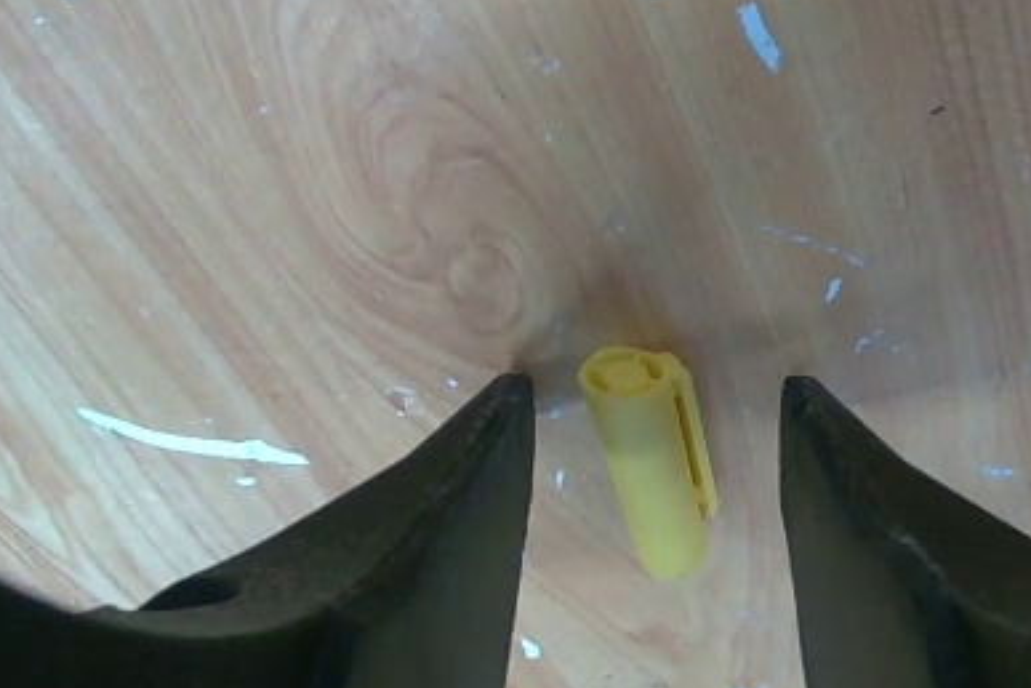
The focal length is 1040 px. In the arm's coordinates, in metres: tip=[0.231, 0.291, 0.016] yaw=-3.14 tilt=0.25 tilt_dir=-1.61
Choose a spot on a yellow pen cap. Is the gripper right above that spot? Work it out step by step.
Yellow pen cap: at (638, 390)
Spot straight below the gripper: (619, 398)
Gap right in the picture ≈ 0.003 m
Gap up in the picture ≈ 0.006 m
Picture right, in the arm's axes = (cos(yaw), sin(yaw)) = (cos(-3.14), sin(-3.14)) = (-1.000, -0.002)
Picture up, in the arm's axes = (-sin(yaw), cos(yaw)) = (0.002, -1.000)
Move = gap right × picture right + gap up × picture up = 0.003 × (-1.000, -0.002) + 0.006 × (0.002, -1.000) = (-0.003, -0.006) m
New position = tip + move = (0.231, 0.291) + (-0.003, -0.006) = (0.228, 0.285) m
Length of the move = √((-0.003)² + (-0.006)²) = 0.007 m
Lined up (within 0.02 m)? 0.007 < 0.02, so yes
